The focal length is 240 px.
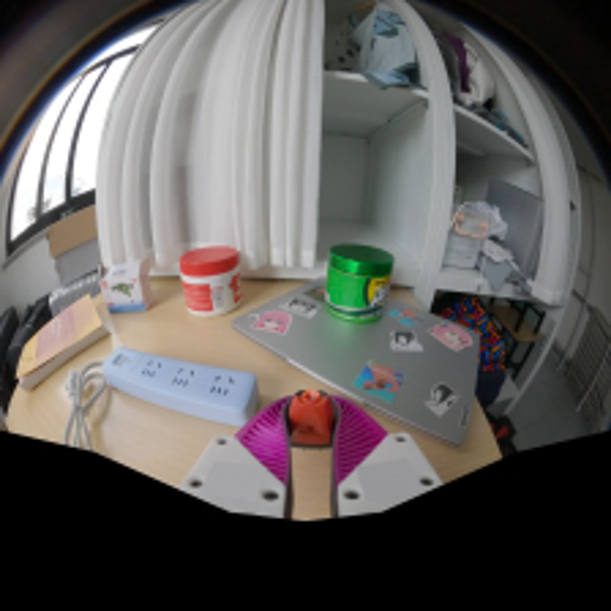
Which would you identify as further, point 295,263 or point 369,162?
point 369,162

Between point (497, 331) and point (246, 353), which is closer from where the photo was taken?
point (246, 353)

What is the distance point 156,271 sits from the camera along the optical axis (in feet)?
1.472

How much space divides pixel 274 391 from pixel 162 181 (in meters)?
0.388

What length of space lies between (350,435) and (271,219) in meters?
0.347

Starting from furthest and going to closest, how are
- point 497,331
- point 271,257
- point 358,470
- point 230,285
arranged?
1. point 497,331
2. point 271,257
3. point 230,285
4. point 358,470

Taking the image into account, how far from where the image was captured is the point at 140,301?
342mm

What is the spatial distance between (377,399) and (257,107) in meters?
0.429

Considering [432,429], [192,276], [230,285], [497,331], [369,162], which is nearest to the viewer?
[432,429]

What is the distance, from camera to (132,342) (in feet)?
0.916

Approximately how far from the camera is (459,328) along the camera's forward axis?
1.016 ft

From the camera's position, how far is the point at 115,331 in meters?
0.296

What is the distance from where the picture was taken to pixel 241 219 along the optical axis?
0.350 m

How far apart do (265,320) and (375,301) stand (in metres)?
0.147

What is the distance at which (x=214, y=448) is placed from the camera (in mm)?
79

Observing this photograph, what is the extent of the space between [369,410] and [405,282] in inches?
13.03

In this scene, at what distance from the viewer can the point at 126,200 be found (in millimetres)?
319

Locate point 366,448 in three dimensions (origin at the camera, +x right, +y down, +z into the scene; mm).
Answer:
(25, 59, 83)

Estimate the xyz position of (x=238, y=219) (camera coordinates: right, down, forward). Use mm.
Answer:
(-105, -133, 346)

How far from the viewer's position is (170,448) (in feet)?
0.511

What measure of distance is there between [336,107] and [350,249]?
53.5cm

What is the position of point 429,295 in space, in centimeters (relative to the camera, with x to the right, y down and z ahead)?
(27.1, -2.0, 47.5)

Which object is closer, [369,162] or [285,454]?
[285,454]
